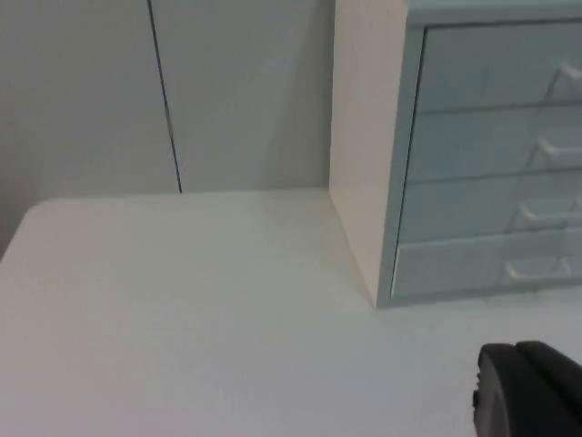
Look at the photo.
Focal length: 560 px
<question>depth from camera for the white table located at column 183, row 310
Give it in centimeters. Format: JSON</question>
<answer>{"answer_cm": 63.6}</answer>
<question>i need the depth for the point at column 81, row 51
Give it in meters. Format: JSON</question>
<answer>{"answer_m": 0.697}</answer>
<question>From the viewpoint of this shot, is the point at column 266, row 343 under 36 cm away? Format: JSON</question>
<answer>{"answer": false}</answer>
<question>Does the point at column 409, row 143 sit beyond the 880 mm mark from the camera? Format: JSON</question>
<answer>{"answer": false}</answer>
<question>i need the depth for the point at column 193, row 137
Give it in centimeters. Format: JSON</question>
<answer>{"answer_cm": 78.3}</answer>
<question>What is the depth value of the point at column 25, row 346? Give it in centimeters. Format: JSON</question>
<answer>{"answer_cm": 59.1}</answer>
